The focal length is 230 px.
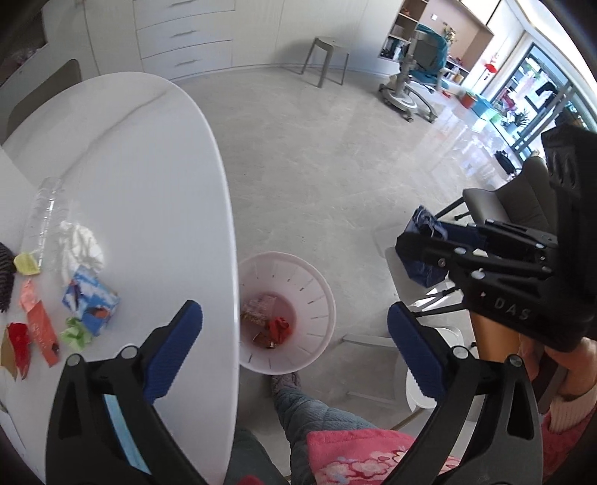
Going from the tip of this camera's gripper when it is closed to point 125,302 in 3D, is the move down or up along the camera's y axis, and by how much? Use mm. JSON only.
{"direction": "down", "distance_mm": 32}

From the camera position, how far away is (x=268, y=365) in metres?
0.429

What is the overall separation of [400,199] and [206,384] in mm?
1398

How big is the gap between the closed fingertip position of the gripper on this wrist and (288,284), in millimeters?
447

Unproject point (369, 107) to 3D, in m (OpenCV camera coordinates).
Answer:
(0.652, -1.183, 1.663)

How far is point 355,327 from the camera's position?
960 millimetres

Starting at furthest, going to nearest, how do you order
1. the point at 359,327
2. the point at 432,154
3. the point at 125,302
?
the point at 432,154, the point at 359,327, the point at 125,302

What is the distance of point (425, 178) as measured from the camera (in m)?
1.436

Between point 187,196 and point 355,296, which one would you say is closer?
point 187,196

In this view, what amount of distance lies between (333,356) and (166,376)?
3.156ft

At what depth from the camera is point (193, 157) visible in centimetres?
28.4

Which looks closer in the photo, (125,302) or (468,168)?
(125,302)

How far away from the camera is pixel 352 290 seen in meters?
1.025

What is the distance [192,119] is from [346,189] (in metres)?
1.043

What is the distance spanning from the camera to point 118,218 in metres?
0.233

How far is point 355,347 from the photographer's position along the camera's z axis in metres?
0.925

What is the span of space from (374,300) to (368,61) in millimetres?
2459

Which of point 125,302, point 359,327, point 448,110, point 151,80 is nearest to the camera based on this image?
point 125,302

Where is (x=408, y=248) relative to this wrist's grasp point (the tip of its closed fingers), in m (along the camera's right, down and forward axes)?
(0.073, -0.032, 0.003)

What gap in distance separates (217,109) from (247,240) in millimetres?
1027

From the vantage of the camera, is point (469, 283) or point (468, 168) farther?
point (468, 168)

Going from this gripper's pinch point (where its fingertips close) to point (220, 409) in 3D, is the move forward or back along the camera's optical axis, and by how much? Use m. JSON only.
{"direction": "forward", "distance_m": 0.049}

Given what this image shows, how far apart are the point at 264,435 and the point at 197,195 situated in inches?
38.78

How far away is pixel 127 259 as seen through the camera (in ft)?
0.715

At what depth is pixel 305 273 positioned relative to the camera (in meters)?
0.494

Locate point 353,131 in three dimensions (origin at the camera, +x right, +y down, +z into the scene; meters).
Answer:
(0.424, -0.809, 1.470)

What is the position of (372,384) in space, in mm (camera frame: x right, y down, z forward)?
(361, 648, 868)
